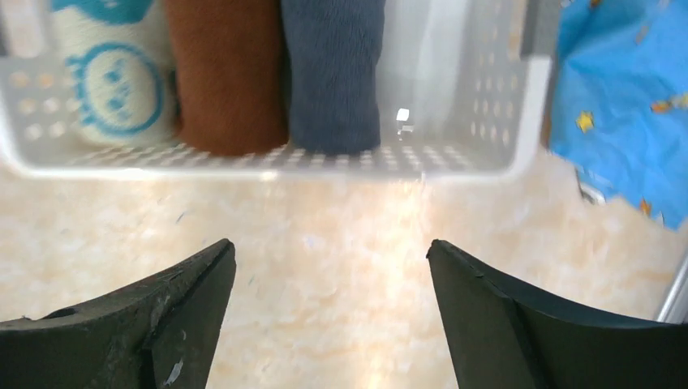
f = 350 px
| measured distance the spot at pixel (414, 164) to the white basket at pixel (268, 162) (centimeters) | 8.5 |
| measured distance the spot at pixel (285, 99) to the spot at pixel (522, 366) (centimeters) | 19.0 |
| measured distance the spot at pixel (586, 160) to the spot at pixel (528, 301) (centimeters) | 23.1 |
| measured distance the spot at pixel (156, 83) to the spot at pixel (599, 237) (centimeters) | 34.8 |
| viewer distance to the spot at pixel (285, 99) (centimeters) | 22.0 |
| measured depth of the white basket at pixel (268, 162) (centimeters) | 20.3 |
